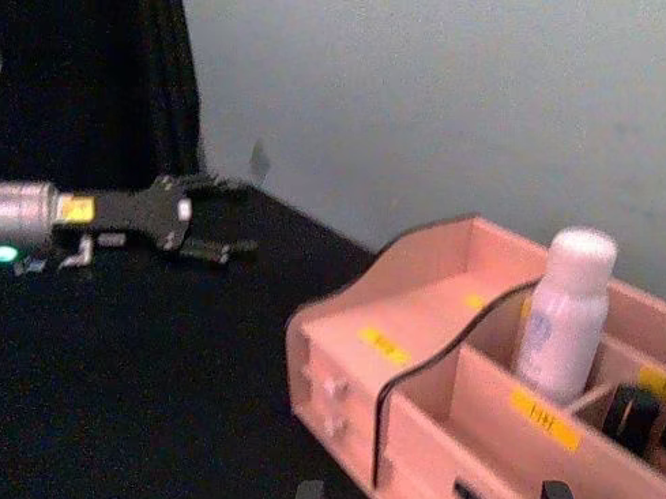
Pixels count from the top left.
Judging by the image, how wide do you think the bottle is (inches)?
~1.6 inches
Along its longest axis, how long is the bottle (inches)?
~4.0 inches
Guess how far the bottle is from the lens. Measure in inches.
~11.6 inches
